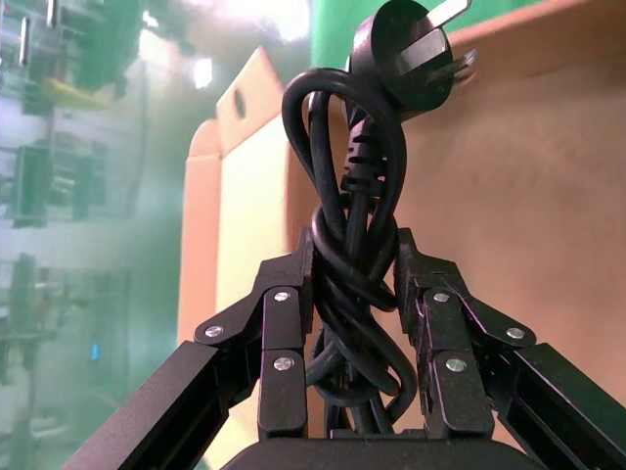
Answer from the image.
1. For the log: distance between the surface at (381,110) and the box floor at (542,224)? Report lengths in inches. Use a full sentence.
As the crow flies, the surface at (381,110) to the box floor at (542,224) is 4.9 inches.
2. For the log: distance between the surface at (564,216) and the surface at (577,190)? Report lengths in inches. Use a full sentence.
As the crow flies, the surface at (564,216) to the surface at (577,190) is 0.5 inches.
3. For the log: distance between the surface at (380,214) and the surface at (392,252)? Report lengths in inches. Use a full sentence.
As the crow flies, the surface at (380,214) to the surface at (392,252) is 0.6 inches.
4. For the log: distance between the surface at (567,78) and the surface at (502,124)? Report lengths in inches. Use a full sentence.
As the crow flies, the surface at (567,78) to the surface at (502,124) is 1.4 inches.
